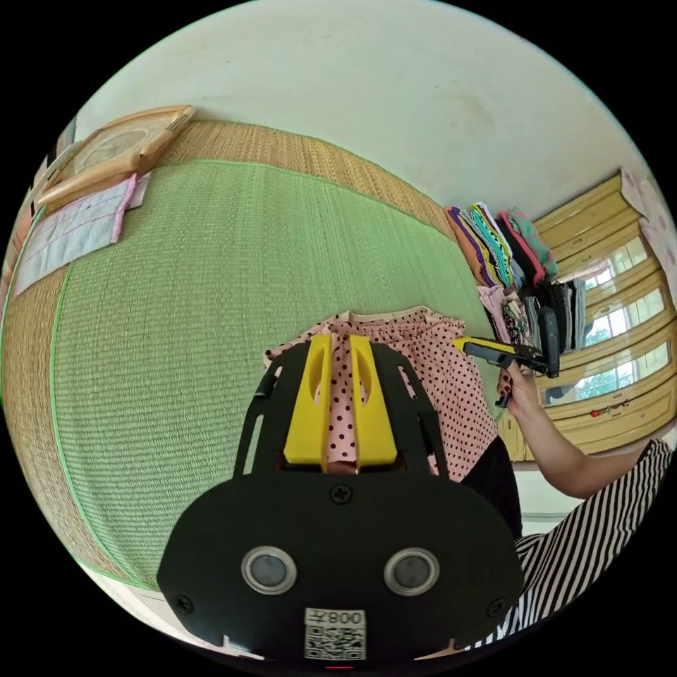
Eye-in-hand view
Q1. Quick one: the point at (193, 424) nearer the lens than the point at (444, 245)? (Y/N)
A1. Y

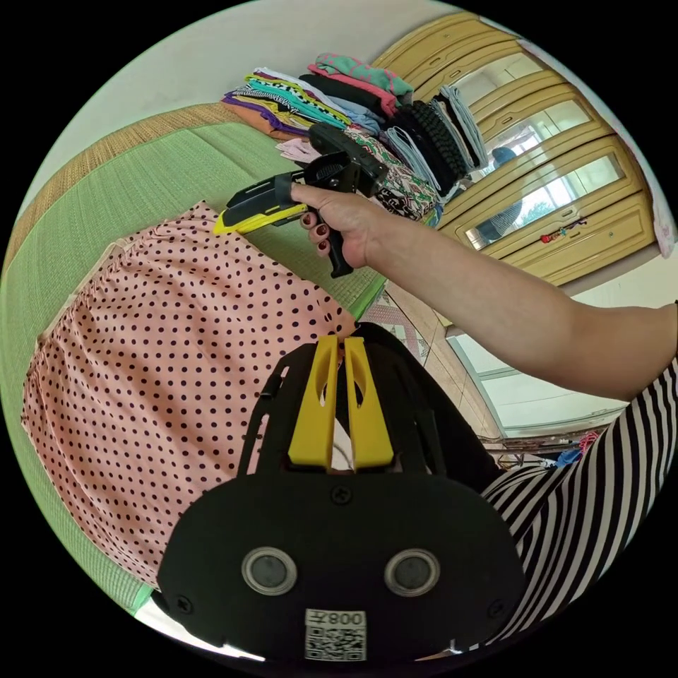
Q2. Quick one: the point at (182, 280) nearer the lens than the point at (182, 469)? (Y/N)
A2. N

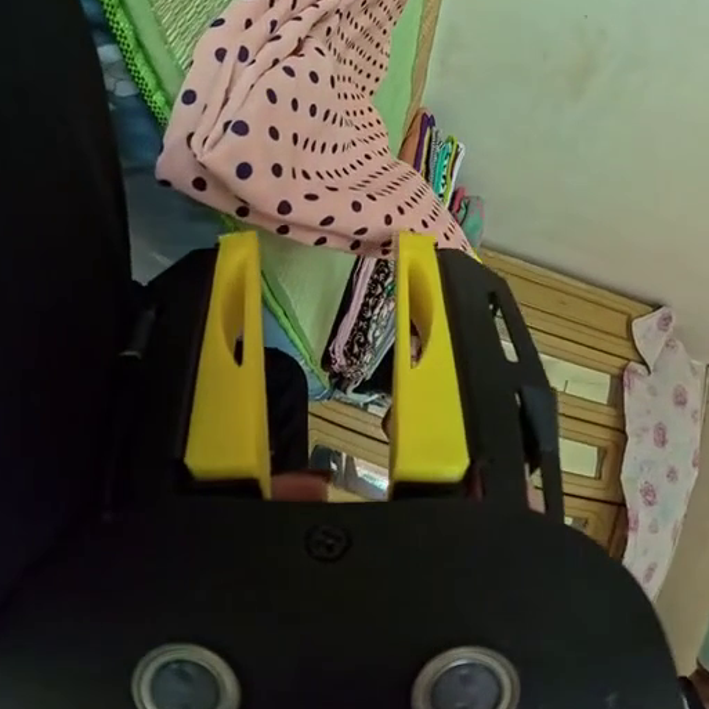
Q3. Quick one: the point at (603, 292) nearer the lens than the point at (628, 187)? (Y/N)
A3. N

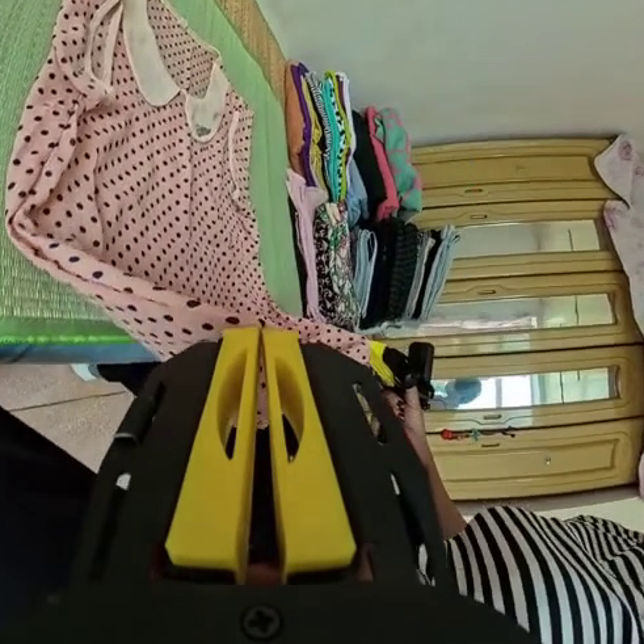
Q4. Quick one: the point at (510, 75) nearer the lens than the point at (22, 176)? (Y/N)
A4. N

